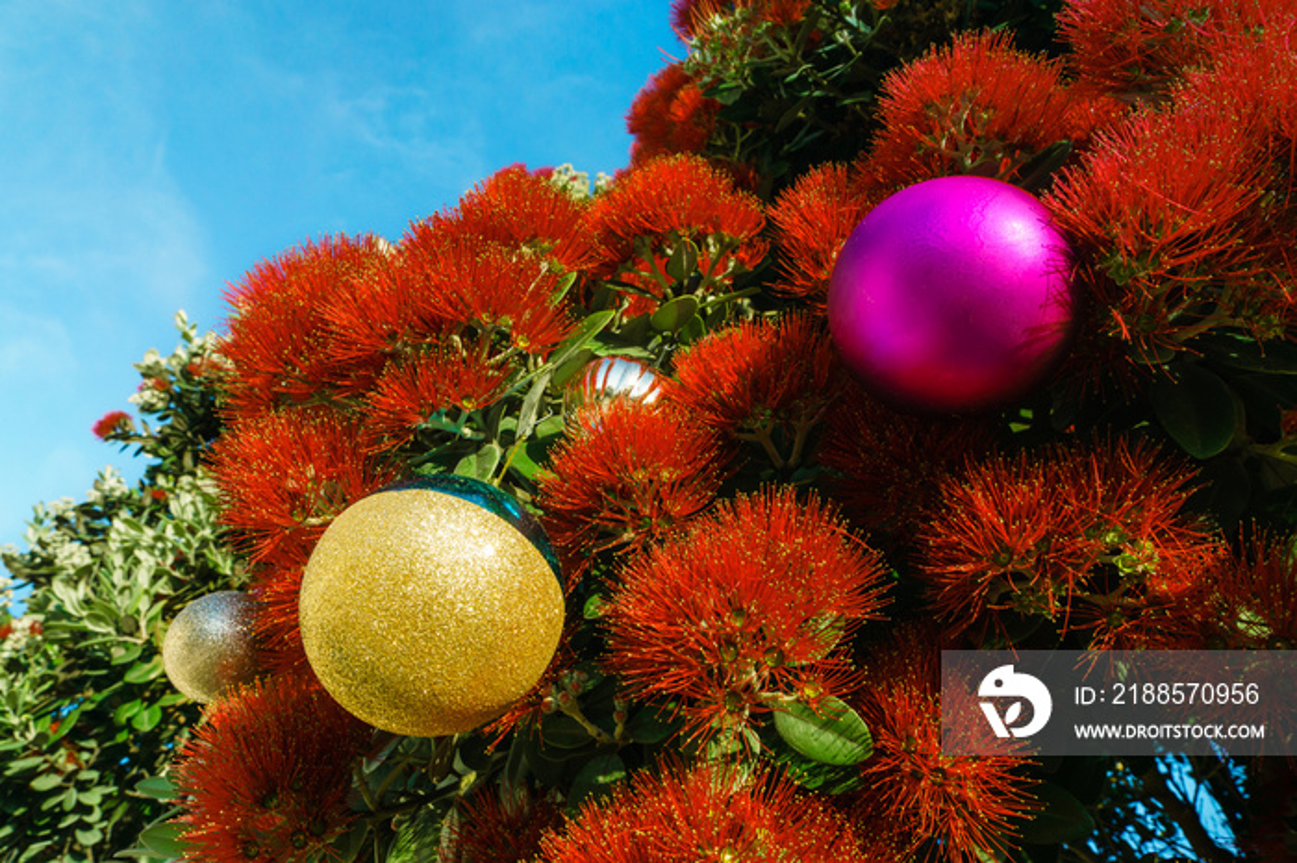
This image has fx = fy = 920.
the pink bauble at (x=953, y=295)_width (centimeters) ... 8.2
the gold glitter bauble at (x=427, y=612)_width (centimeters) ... 7.9
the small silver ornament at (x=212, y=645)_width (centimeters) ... 6.4
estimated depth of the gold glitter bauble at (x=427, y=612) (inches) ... 10.7
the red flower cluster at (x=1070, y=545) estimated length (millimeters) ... 100
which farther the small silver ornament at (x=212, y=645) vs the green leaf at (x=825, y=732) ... small silver ornament
